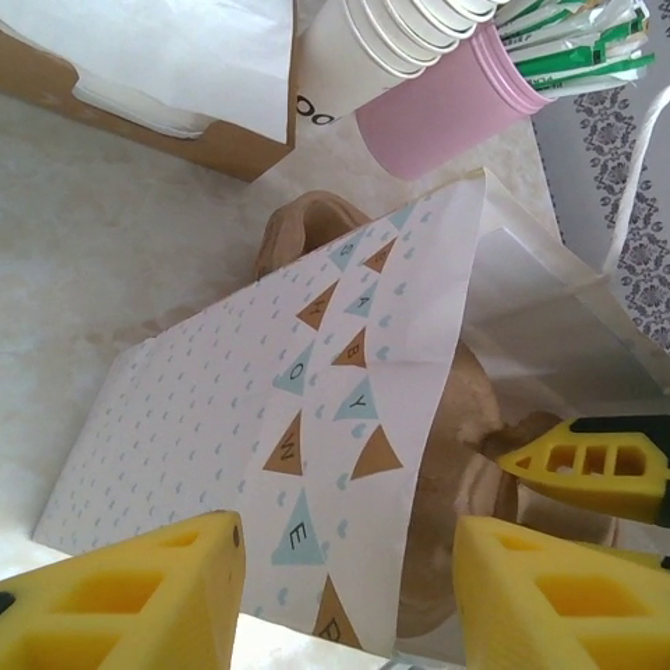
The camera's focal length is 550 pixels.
Q1. Give the cup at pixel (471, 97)'s location relative to the fingertip point as (x, y, z) in centimeters; axes follow the camera with x right, y down, z forward.
A1. 10.3, -23.4, 35.7

